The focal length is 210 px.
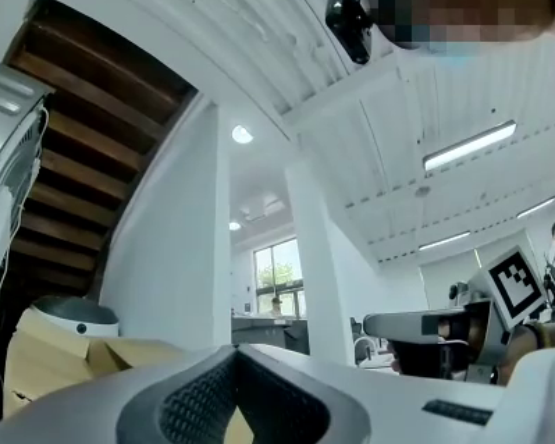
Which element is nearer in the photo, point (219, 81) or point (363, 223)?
point (219, 81)

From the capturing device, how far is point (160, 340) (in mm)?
789

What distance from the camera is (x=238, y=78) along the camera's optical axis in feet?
3.993

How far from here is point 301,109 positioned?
66.51 inches

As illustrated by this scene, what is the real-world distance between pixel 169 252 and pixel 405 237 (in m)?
4.820

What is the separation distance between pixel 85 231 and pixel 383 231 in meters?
4.817

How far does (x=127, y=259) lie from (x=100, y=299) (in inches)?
26.72

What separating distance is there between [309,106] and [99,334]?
2126mm

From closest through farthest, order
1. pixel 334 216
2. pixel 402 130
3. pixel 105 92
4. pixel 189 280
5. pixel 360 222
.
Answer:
1. pixel 189 280
2. pixel 105 92
3. pixel 402 130
4. pixel 334 216
5. pixel 360 222

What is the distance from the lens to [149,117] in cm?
128.7

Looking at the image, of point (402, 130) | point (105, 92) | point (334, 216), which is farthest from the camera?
point (334, 216)

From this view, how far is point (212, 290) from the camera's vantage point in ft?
2.440

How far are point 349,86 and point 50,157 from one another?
2.216 meters

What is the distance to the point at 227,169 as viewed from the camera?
112.6 centimetres

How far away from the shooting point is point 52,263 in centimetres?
117.5

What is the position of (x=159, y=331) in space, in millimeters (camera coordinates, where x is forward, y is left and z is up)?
(816, 553, -531)

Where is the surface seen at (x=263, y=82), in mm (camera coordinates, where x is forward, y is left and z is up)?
(1498, 66, 1073)

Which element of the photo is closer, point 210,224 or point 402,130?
point 210,224

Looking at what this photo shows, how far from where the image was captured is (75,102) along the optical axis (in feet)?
2.838

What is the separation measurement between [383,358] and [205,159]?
284.9cm

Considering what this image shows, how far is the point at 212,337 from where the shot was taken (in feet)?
2.146

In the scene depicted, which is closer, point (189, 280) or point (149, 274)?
point (189, 280)

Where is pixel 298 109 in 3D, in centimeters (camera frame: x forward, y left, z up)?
(170.5, -19.9, 93.9)
